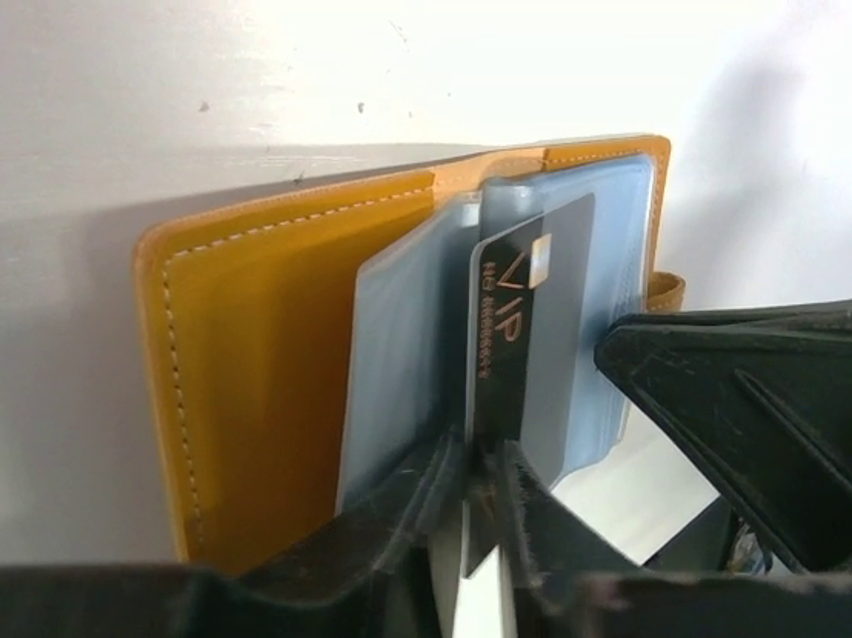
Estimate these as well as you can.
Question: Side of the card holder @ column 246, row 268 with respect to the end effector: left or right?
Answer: left

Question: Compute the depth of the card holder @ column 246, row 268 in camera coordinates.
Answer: around 10.0 cm

